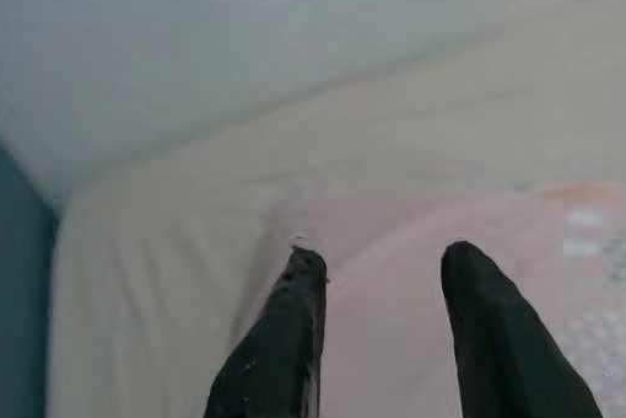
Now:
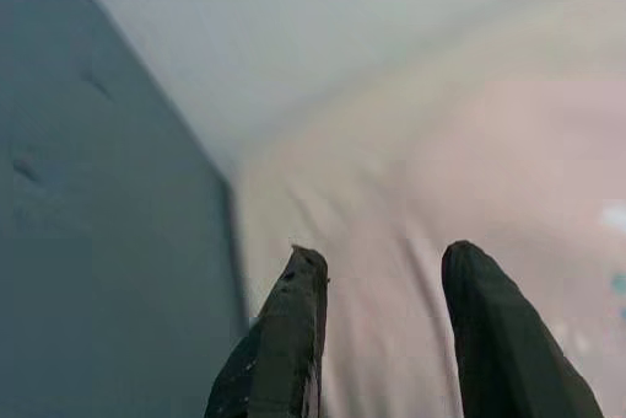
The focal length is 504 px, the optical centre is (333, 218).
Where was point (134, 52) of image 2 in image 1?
out of view
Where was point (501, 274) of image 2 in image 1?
on the gripper
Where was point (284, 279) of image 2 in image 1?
on the gripper
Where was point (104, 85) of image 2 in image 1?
out of view
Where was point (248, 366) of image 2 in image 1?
on the gripper
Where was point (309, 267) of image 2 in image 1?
on the gripper
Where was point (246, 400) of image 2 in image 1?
on the gripper
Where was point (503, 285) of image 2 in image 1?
on the gripper
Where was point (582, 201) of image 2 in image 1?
hidden
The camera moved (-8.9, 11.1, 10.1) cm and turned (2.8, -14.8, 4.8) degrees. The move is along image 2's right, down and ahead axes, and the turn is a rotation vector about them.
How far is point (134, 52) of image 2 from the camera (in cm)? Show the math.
Match in image 1: out of view, so can't triangulate
Depth ≈ 66.6 cm
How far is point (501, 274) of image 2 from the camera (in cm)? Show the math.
Match in image 1: it moves with the camera, so can't triangulate
Depth ≈ 9.1 cm
